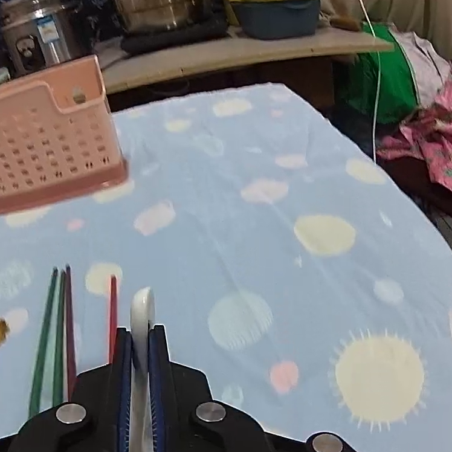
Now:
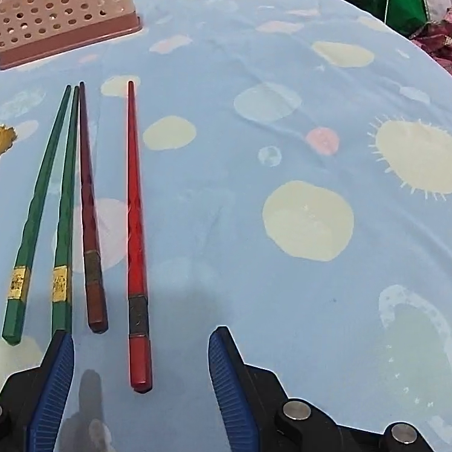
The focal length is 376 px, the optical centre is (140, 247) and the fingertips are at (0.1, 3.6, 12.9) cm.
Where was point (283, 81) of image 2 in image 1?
[257, 287]
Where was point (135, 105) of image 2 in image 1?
[116, 310]
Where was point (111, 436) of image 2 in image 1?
out of view
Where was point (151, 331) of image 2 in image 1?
out of view
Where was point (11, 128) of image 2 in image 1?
[3, 319]
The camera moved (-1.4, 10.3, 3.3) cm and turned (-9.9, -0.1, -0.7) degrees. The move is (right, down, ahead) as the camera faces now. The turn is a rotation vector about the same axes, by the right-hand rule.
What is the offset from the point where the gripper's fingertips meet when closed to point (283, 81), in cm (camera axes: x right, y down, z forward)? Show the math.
In image 1: (257, 287)
Lens distortion: too large to triangulate
Estimated depth ~ 23.8 cm
Right of the camera ~ 10.3 cm
Down from the camera ~ -12.0 cm
From the fingertips = (right, down, depth) - fingertips = (10.3, -12.0, 23.8) - (0.1, 3.6, 12.9) = (10.2, -15.6, 10.9) cm
Between the fingers? no
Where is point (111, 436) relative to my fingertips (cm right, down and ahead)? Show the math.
In image 1: out of view, so can't triangulate
Estimated depth ~ 12.3 cm
Right of the camera ~ -1.1 cm
Down from the camera ~ 6.8 cm
From the fingertips = (right, down, depth) - fingertips = (-1.1, 6.8, 12.3) - (0.1, 3.6, 12.9) = (-1.2, 3.2, -0.6) cm
Between the fingers? no
